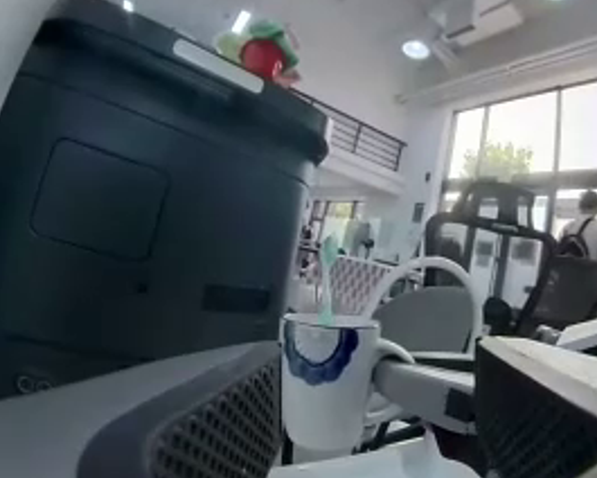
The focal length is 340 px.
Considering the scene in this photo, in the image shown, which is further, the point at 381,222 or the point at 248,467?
the point at 381,222

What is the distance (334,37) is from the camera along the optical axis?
231.61 inches

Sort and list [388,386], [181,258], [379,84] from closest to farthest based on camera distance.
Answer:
[388,386], [181,258], [379,84]

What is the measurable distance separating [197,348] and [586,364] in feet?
1.713

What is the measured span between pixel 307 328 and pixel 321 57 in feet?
22.010

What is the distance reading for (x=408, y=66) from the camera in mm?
6550

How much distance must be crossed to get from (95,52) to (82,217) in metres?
0.212

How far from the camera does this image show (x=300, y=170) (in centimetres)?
59.9

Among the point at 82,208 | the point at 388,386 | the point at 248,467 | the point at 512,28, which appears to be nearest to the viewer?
the point at 248,467

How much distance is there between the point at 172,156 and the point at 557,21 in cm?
632.3

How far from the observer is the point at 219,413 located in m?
0.075

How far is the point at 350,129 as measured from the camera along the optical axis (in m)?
6.539

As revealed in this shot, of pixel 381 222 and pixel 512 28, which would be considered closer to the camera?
pixel 512 28

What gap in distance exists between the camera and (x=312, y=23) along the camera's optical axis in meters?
5.687

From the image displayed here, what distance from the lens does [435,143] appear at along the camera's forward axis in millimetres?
6398

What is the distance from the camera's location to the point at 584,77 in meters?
3.805

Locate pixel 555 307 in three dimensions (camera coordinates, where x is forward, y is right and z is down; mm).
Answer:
(1402, 1244, 404)

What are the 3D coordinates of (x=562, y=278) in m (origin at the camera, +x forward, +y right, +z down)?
(1.343, 1.243, 0.247)

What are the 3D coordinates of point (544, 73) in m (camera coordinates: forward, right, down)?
(4.372, 4.178, -2.797)

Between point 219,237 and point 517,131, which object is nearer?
point 219,237

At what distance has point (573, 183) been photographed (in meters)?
4.082

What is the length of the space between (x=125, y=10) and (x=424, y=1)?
6.433m

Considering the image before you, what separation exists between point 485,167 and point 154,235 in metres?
6.382
